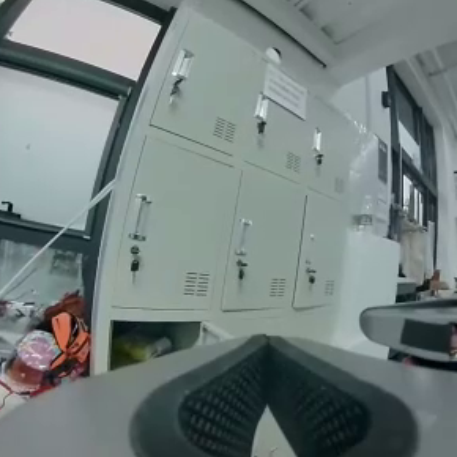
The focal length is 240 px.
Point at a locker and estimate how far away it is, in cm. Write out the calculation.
Position in the image: (183, 194)
Endpoints: (127, 220), (222, 243)
Size in pixels = √((222 - 127)² + (243 - 220)²) = 98 px
Physical size ≈ 25.6 cm
Depth = focal length · physical size / size in pixels = 240 · 25.6 / 98 = 62.7 cm
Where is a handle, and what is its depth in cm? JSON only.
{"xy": [142, 197], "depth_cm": 53.8}
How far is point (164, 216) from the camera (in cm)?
57.1
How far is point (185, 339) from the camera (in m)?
0.74
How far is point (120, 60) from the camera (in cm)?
112.3
